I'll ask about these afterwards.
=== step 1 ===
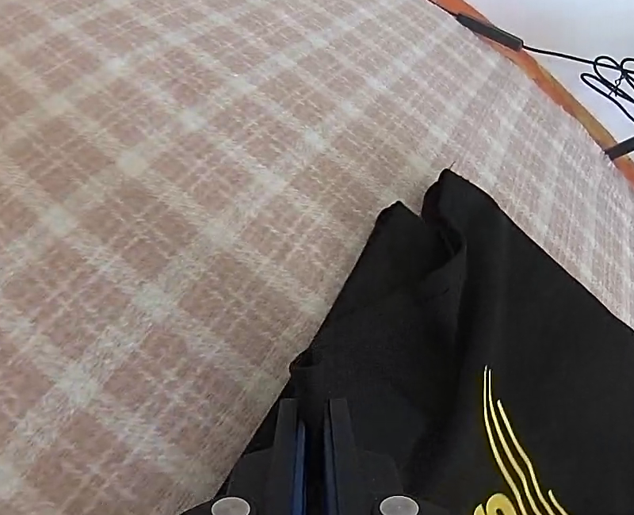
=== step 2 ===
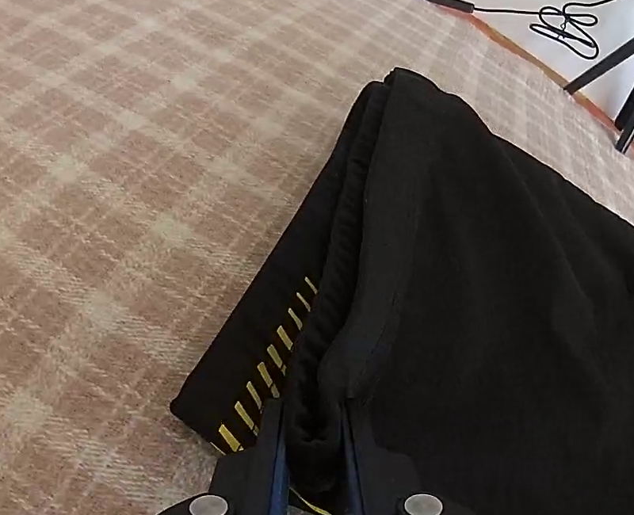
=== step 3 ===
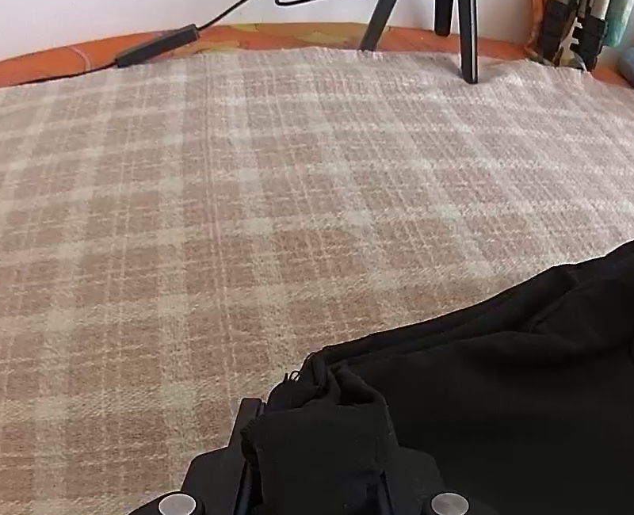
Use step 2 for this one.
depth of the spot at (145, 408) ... 12 centimetres
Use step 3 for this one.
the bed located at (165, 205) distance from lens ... 23 centimetres
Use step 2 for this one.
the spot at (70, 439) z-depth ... 11 centimetres
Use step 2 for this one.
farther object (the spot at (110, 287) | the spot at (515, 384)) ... the spot at (515, 384)
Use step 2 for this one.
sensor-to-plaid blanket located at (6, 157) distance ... 15 centimetres
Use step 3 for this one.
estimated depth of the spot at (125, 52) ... 34 centimetres
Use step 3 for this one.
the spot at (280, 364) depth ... 17 centimetres
